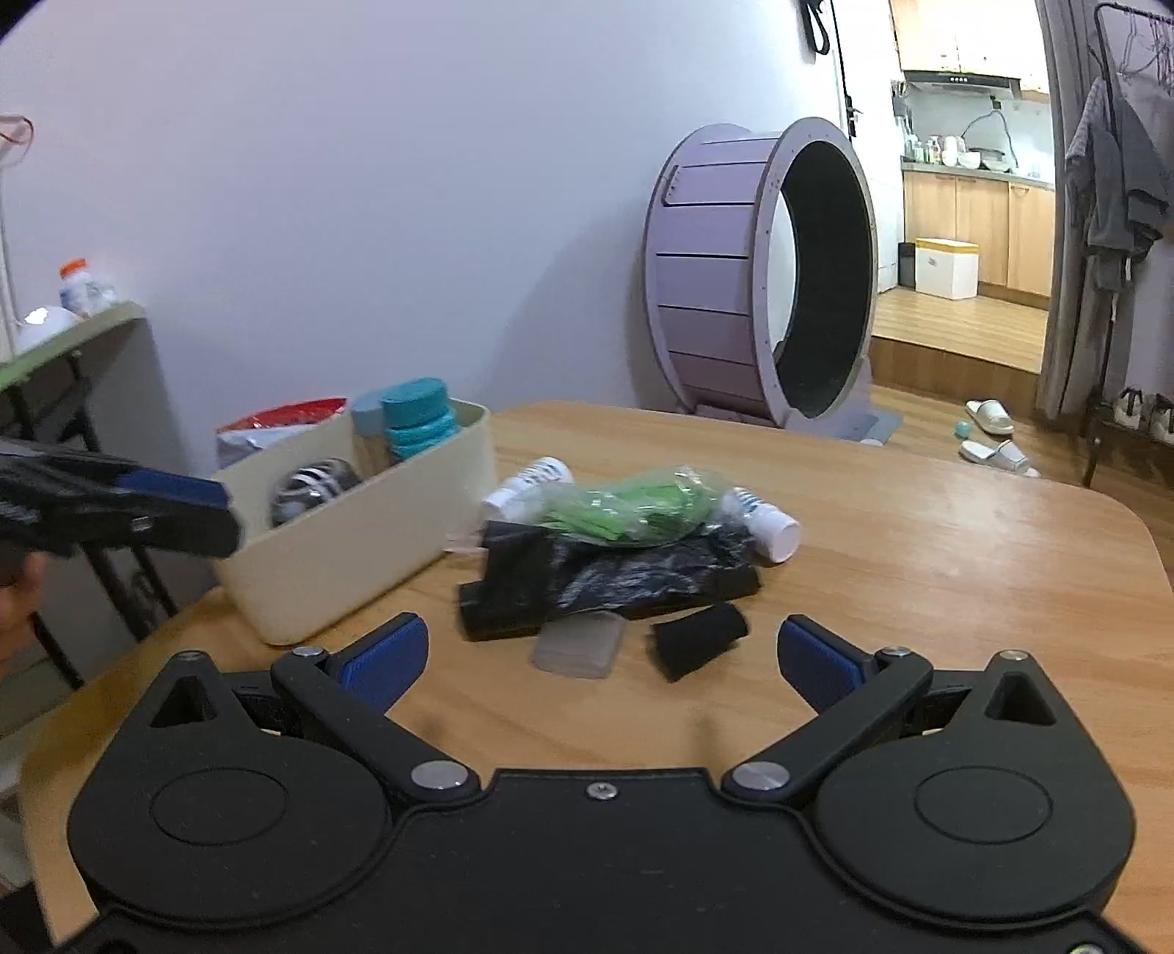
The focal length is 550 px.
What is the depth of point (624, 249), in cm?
123.3
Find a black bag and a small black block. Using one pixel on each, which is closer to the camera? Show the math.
Black bag: at (624, 573), depth ≈ 25.9 cm
Small black block: at (698, 639), depth ≈ 23.0 cm
Compare the depths: 23.0 < 25.9
Answer: small black block
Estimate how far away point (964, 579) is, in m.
0.248
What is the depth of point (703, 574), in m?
0.262
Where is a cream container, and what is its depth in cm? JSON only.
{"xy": [367, 544], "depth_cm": 27.9}
